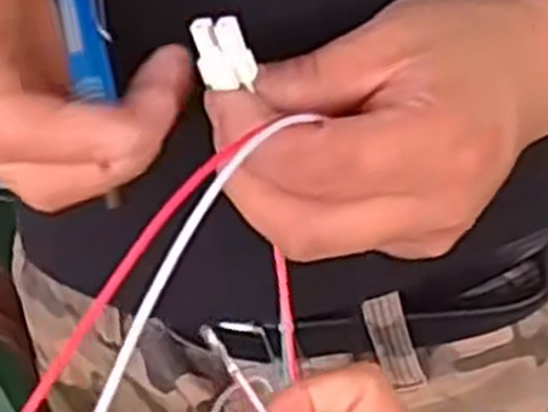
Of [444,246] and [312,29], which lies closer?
[444,246]

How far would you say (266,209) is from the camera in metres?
0.292

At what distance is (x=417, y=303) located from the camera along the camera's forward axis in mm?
522

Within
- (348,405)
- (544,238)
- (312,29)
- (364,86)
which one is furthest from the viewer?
(544,238)

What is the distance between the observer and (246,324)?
506 millimetres

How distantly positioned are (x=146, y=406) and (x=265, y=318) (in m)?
0.132

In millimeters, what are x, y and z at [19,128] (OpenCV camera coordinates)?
(-68, -21, 266)

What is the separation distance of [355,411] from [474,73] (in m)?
0.105

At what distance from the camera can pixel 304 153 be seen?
0.884ft

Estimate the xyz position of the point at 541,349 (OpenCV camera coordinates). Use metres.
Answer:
(0.149, 0.080, 0.535)

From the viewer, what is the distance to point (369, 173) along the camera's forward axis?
27.4 centimetres

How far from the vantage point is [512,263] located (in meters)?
0.505

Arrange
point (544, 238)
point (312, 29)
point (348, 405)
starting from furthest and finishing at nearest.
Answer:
1. point (544, 238)
2. point (312, 29)
3. point (348, 405)

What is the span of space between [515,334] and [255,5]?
240 mm

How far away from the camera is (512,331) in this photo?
0.525 m

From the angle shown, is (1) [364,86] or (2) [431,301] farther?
(2) [431,301]

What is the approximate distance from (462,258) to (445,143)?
238 mm

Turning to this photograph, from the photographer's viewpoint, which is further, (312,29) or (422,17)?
(312,29)

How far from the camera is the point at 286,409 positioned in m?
0.270

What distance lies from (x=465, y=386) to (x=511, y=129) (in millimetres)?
264

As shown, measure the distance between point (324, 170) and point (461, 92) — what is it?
0.049 m

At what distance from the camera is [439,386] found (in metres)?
0.526

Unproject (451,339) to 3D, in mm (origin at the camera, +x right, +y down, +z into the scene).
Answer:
(94, 71, 514)
